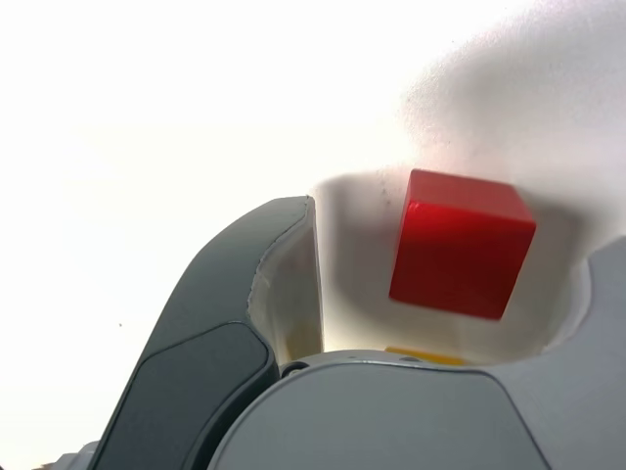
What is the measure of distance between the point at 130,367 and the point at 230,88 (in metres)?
0.205

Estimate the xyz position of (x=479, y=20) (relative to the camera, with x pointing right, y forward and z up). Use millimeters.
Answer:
(59, 131, 75)

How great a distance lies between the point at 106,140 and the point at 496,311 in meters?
0.192

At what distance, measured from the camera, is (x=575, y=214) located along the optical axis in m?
0.150

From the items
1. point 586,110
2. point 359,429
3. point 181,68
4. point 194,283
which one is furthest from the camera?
point 181,68

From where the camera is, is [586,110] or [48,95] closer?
[586,110]

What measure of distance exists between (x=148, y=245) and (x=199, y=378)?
0.164 meters

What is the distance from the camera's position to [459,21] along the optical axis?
0.133 m

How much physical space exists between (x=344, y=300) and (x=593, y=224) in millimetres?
111

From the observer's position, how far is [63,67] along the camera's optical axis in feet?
0.589

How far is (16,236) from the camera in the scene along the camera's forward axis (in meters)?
0.237

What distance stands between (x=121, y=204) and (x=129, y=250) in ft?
0.093

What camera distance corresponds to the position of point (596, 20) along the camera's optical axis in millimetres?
124

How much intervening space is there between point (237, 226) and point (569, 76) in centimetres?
12.5

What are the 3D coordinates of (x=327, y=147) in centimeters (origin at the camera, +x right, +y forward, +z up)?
(0.7, 16.4, 3.8)

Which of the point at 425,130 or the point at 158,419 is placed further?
the point at 425,130

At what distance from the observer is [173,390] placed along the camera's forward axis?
2.55 inches

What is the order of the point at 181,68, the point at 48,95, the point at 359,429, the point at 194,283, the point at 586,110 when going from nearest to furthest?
the point at 359,429, the point at 194,283, the point at 586,110, the point at 181,68, the point at 48,95

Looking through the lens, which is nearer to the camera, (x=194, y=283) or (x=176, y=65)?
(x=194, y=283)

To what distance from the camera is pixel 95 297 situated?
0.795 ft

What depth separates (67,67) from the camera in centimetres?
17.9

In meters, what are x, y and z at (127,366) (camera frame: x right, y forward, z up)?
(-0.127, 0.263, -0.091)

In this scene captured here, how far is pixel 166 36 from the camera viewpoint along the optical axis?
0.161 meters
